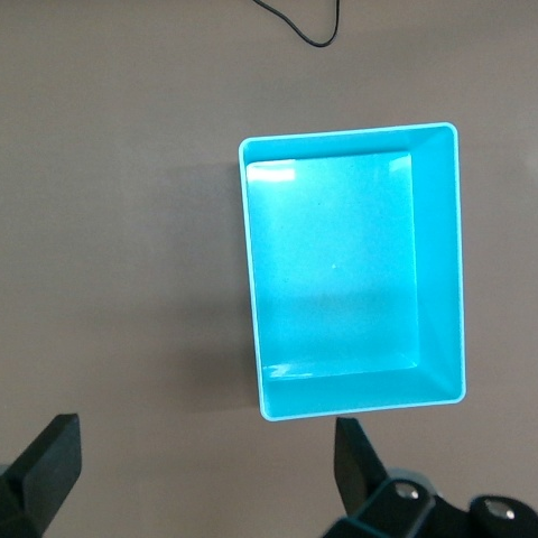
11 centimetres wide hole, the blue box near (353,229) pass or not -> Nope
